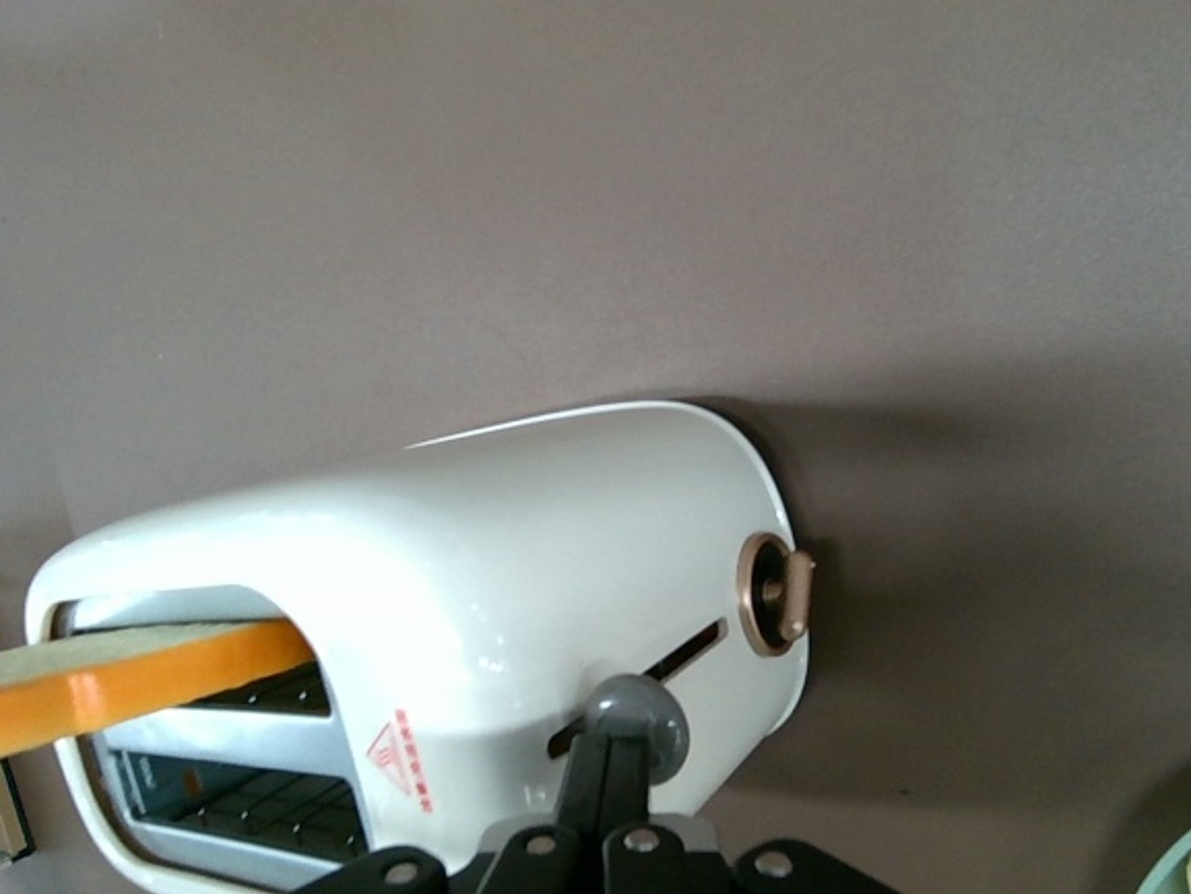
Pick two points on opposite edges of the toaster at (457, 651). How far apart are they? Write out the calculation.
Real size: about 25.9 cm
Edge pixels: (56, 748), (807, 567)
Apparent size = sqrt((807 - 56)^2 + (748 - 567)^2) = 773 px
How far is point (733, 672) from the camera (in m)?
0.24
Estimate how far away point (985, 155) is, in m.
0.24
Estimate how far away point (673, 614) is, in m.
0.21
